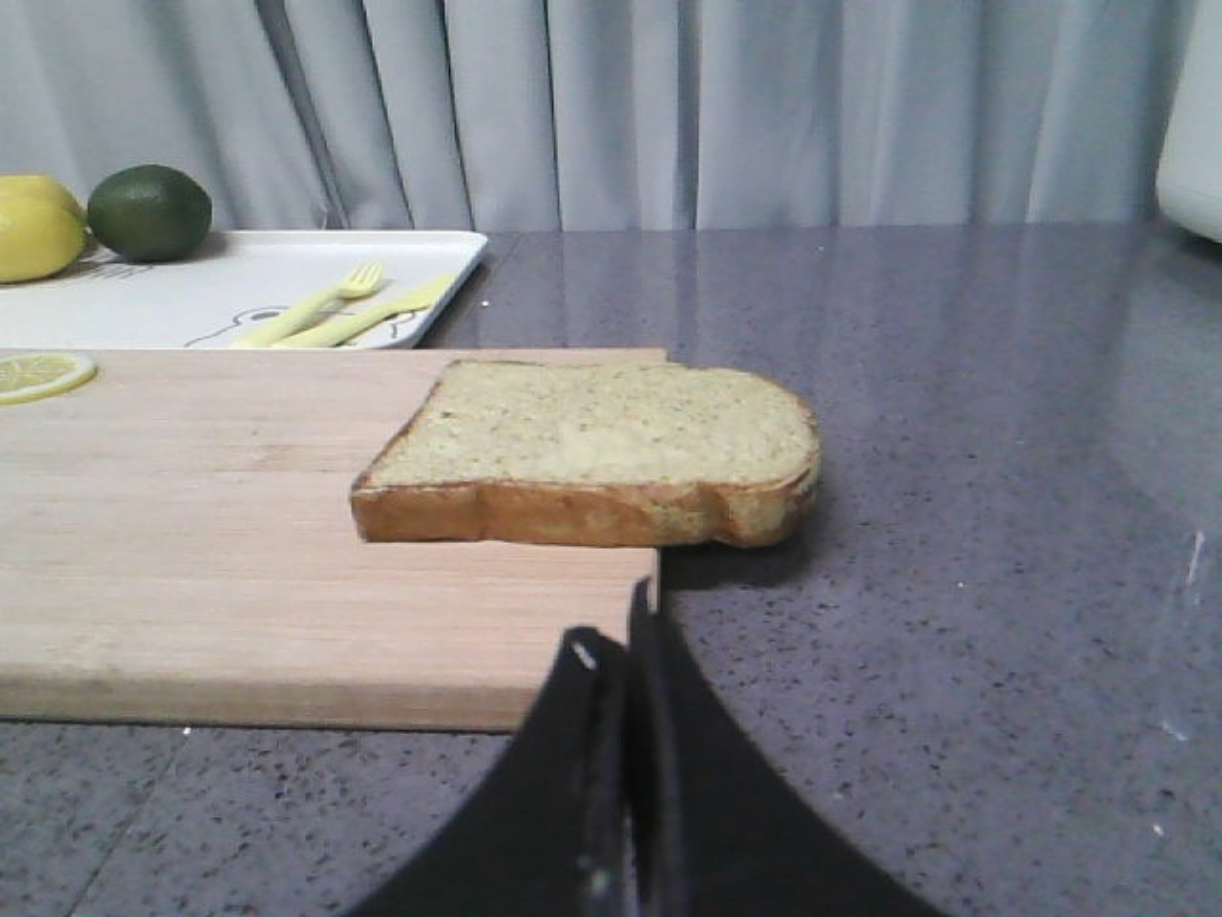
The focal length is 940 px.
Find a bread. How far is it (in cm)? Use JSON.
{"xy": [598, 453], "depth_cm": 29.7}
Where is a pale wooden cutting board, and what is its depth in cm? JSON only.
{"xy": [230, 535], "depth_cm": 29.3}
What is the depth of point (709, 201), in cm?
73.9
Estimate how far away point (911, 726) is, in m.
0.231
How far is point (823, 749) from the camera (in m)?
0.225
